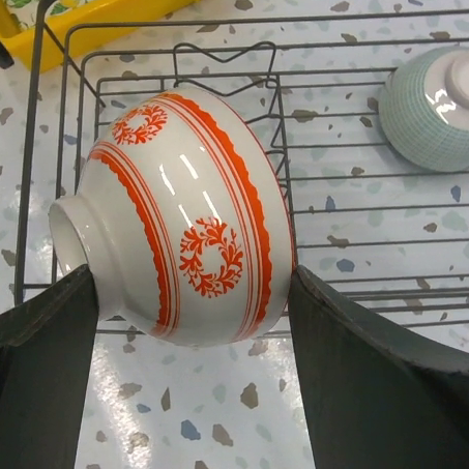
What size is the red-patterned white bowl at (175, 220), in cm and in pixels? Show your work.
Real size ~ 9.2 cm
Edges: (134, 109), (205, 345)
Size in pixels = sqrt((205 - 134)**2 + (345 - 109)**2) = 246 px
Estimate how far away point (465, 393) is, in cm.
5.0
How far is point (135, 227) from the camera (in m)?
0.134
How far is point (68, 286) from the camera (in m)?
0.120
